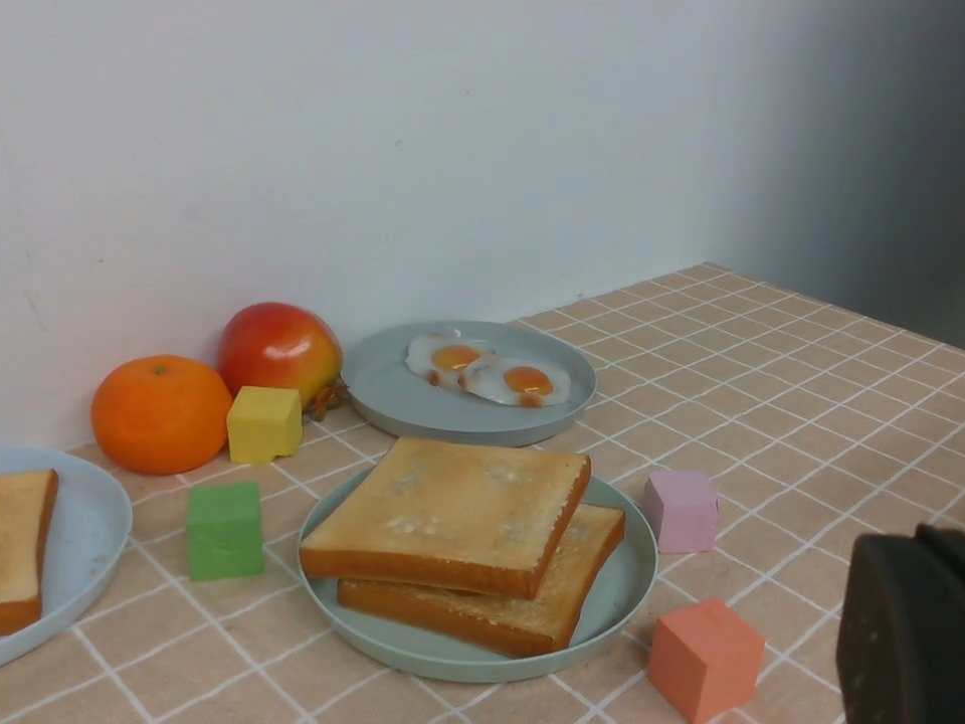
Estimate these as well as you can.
Q1. Quick check: how far is the pink block @ (679, 501) from the green cube @ (222, 516)?
A1. 244 mm

Q2. Quick one: is the yellow cube @ (262, 423) under 90 mm wide?
A2. yep

Q3. Any idea how wide the green cube @ (222, 516) is?
A3. 36 mm

